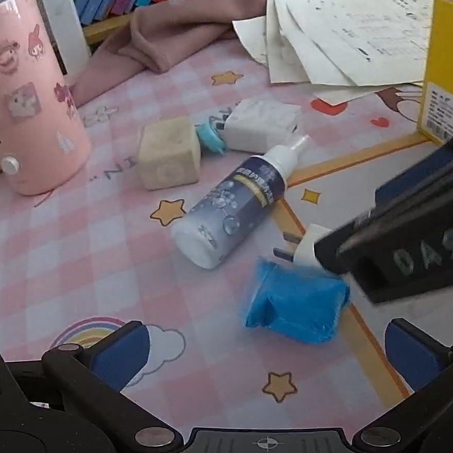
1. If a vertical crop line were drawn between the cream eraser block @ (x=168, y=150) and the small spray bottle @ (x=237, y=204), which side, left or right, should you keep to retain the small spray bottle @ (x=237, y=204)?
right
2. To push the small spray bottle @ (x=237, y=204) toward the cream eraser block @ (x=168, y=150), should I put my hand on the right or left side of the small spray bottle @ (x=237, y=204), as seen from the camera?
right
